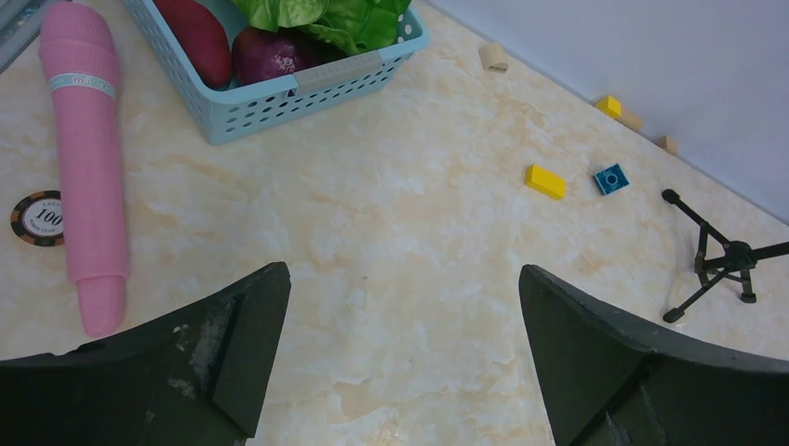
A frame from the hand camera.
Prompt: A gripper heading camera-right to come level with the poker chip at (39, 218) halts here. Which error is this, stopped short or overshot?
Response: Overshot.

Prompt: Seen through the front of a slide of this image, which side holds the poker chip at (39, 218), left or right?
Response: Left.

